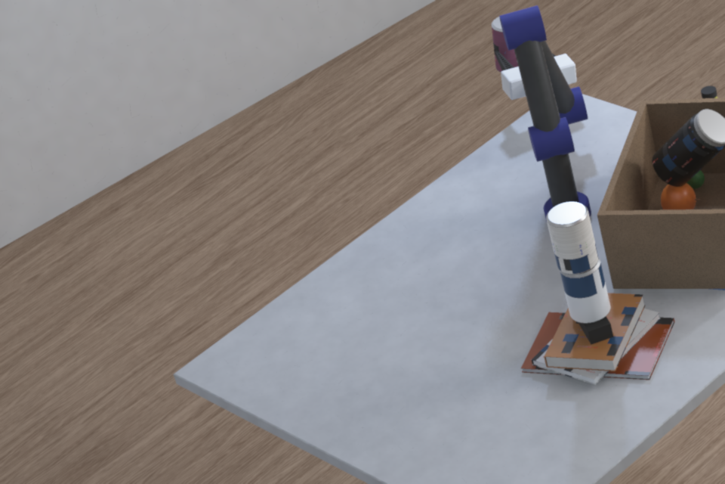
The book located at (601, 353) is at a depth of 4.27 metres.
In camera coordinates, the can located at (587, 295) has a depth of 4.26 metres.
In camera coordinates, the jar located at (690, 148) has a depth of 4.50 metres.
